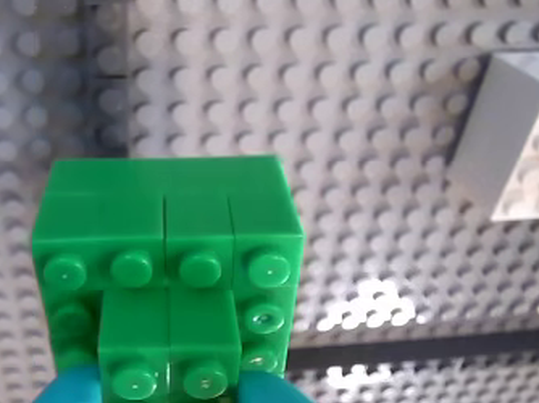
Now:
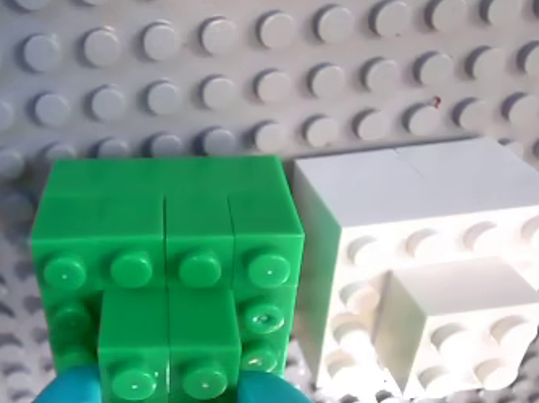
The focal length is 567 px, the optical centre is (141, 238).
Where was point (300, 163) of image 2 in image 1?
[497, 55]
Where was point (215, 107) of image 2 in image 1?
[452, 6]
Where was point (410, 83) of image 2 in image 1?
out of view
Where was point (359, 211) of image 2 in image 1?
out of view
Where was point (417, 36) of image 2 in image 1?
out of view
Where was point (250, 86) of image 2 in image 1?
out of view
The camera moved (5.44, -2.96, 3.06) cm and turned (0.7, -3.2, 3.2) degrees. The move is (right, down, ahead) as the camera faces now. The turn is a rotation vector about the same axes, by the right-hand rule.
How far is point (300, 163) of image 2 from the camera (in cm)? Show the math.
In image 1: (497, 55)
Lens distortion: small
Without the rotation = (497, 55) rotated by (-0.7, 3.2, -3.2) degrees = (530, 35)
Shift in x = 530 - 300 = 230 px
Pixels from centre = 530 - 141 = 389 px
Depth = (focal length · move right - pixels from centre · move ahead) / shift = (567 · 5.44 - 389 · 3.06) / 230 = (3084.48 - 1190.34) / 230 = 1894.14 / 230 = 8.2 cm
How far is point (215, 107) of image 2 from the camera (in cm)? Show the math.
In image 1: (452, 6)
Lens distortion: small
Without the rotation = (452, 6) rotated by (-0.7, 3.2, -3.2) degrees = (479, -12)
Shift in x = 479 - 215 = 264 px
Pixels from centre = 479 - 141 = 338 px
Depth = (focal length · move right - pixels from centre · move ahead) / shift = (567 · 5.44 - 338 · 3.06) / 264 = (3084.48 - 1034.28) / 264 = 2050.2 / 264 = 7.8 cm
